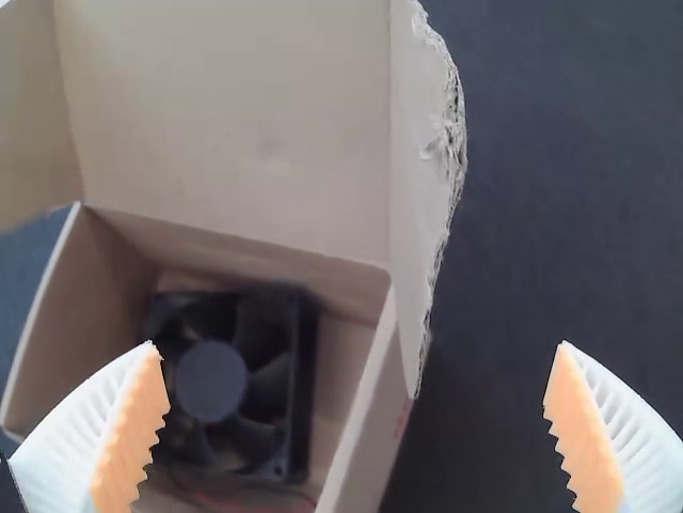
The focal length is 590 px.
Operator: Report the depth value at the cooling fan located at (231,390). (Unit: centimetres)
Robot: I'd say 28.1 centimetres.
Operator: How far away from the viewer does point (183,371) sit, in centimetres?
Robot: I'd estimate 29.1 centimetres.
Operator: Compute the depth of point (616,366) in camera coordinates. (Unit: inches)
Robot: Depth: 10.5 inches.
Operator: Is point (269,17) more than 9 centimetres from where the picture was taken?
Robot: Yes.
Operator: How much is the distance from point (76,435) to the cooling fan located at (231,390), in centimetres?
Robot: 18.9 centimetres
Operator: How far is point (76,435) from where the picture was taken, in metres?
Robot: That's 0.094 metres.
